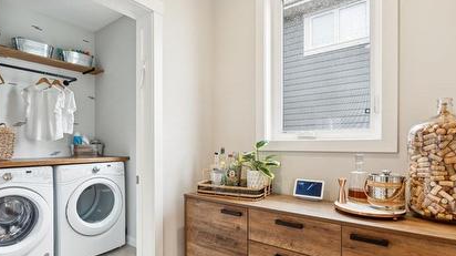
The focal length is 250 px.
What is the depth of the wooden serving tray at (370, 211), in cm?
107.4
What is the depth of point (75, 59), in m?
2.74
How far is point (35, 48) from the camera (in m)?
2.42
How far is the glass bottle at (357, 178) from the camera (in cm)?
125.1
